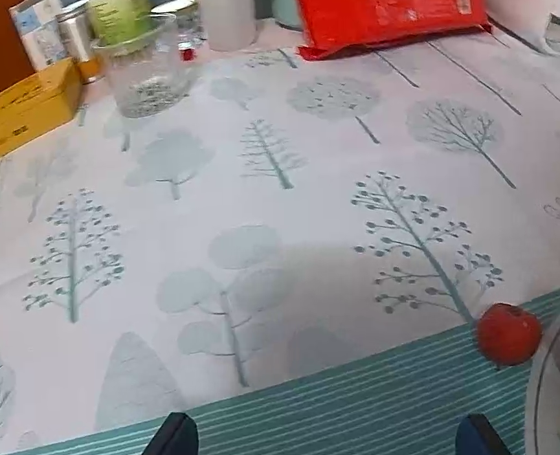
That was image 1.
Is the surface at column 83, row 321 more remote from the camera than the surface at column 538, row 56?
nope
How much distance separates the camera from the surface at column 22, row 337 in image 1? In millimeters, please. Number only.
223
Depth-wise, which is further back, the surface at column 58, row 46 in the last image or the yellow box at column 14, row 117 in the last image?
surface at column 58, row 46 in the last image
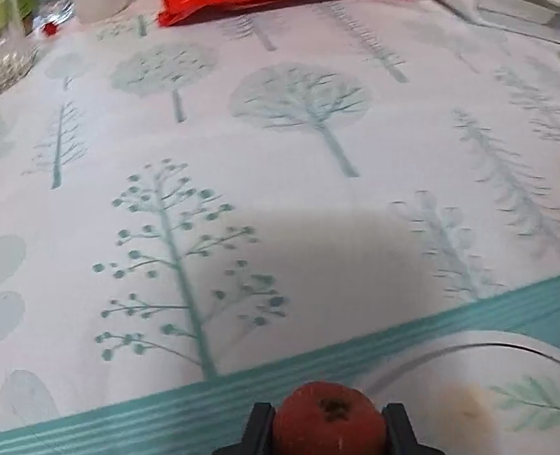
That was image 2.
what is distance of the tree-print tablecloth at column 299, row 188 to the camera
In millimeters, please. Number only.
210
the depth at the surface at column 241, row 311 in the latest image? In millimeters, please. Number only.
166
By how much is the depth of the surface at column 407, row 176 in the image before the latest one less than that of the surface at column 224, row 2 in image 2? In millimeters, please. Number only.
49
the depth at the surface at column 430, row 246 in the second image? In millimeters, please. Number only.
192
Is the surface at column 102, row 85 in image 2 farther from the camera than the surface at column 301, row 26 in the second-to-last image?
nope
